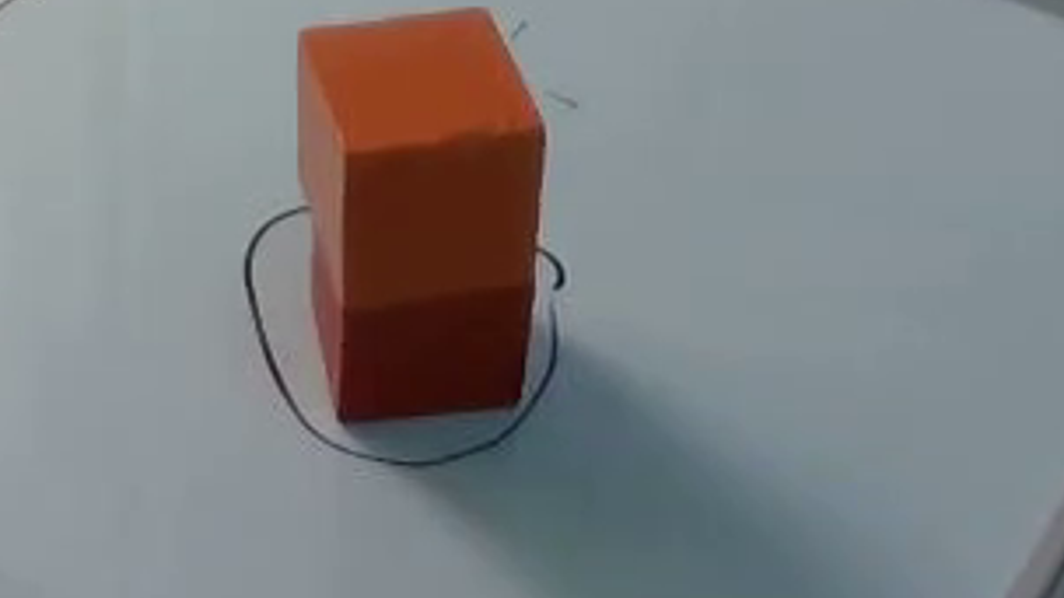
The orange cube at pixel (418,117) — how long is it? Roughly is fine. 11cm
In the real world, how wide is the orange cube at pixel (418,117)? Roughly is fine. 5cm
Report the depth value at the orange cube at pixel (418,117). Roughly is fine. 50cm
